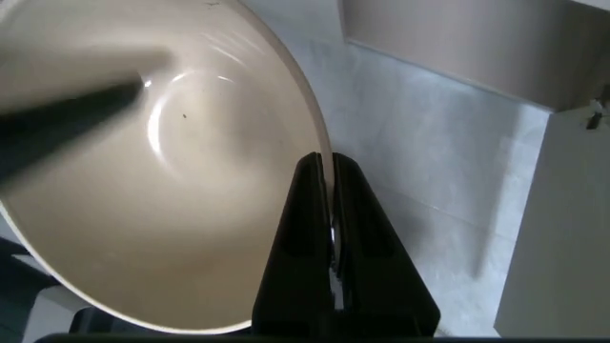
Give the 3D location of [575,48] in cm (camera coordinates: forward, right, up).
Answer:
(52.4, 46.1, 20.8)

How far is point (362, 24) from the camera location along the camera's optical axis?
589mm

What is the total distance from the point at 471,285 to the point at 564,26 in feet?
1.765

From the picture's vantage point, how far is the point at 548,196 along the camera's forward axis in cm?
50.2

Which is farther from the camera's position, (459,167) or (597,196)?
(459,167)

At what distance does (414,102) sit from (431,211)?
0.250m

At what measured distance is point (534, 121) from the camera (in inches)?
25.76

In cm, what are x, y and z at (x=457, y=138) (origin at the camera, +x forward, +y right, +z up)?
(68.5, 34.1, 7.1)

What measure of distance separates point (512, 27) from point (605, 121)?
0.224m

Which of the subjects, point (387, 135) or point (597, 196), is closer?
point (597, 196)

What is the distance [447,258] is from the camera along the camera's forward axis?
0.704 m

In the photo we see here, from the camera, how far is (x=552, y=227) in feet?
1.568

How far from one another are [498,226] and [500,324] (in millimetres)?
211

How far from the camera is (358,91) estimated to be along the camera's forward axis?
712 millimetres

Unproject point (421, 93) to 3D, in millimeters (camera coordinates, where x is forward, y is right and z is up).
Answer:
(691, 263, 171)

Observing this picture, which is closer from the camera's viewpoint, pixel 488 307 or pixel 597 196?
pixel 597 196

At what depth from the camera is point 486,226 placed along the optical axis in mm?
682

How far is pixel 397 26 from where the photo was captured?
1.894 feet

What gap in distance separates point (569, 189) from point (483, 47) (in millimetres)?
276

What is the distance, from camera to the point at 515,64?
0.547 meters

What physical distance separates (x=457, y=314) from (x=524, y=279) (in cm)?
25.0
